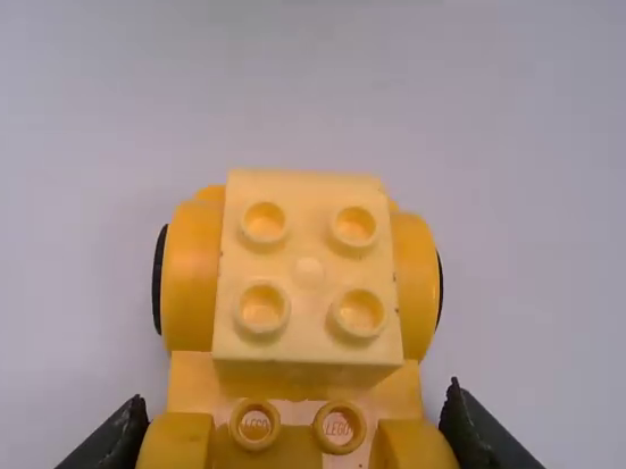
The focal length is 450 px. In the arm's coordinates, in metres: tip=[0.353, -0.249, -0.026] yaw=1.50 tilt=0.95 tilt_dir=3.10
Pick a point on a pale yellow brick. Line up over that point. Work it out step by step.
Pale yellow brick: pixel (308, 273)
Going straight down, the gripper lands at: (274, 425)
Gap right in the image ≈ 0.007 m
Gap up in the image ≈ 0.019 m
Image right, in the arm's axes = (cos(yaw), sin(yaw)) = (cos(1.50), sin(1.50)) = (0.071, 0.997)
Image up, in the arm's axes = (-sin(yaw), cos(yaw)) = (-0.997, 0.071)
Move = gap right * image right + gap up * image up = 0.007 * (0.071, 0.997) + 0.019 * (-0.997, 0.071) = (-0.018, 0.008) m
Target = tip + move = (0.353, -0.249) + (-0.018, 0.008) = (0.335, -0.241) m
Length of the move = sqrt((-0.018)^2 + 0.008^2) = 0.01970 m
Lined up to begin with (within 0.02 m)? 0.01970 < 0.02, so yes
